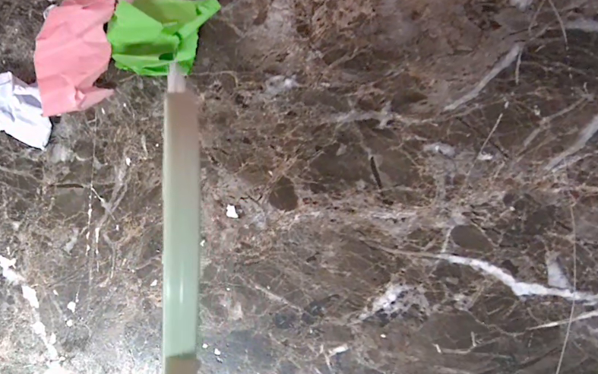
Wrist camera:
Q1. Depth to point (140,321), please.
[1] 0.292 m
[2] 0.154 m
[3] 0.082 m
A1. 1

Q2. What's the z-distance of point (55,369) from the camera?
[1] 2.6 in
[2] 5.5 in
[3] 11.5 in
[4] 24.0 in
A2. 3

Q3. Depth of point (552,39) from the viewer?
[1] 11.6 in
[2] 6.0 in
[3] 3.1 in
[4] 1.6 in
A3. 1

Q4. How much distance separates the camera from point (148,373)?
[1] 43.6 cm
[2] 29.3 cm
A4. 2

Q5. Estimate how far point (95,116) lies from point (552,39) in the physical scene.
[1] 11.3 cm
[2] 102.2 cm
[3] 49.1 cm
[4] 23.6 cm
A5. 4

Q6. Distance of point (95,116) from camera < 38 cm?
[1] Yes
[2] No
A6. 1

